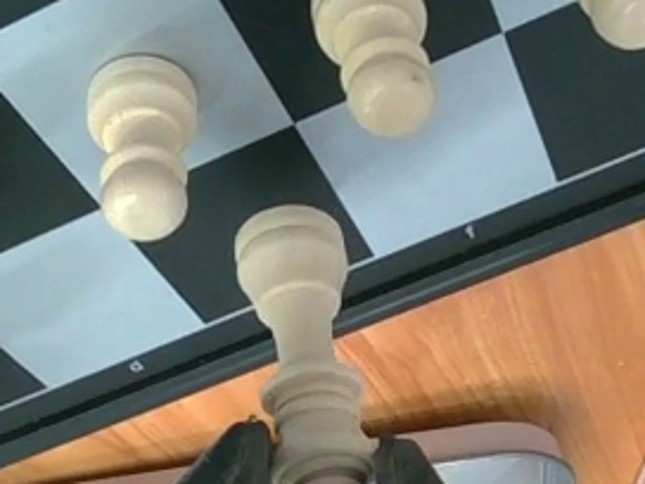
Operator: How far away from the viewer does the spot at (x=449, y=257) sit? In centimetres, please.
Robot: It's roughly 19.2cm from the lens.
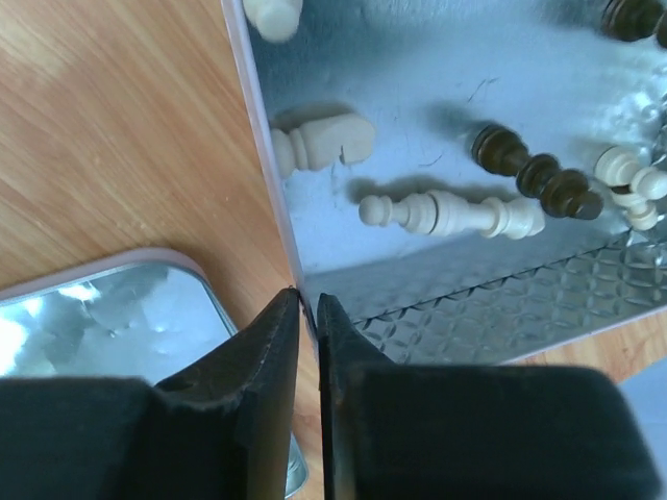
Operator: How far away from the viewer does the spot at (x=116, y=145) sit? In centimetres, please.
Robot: It's roughly 14.5cm from the lens.
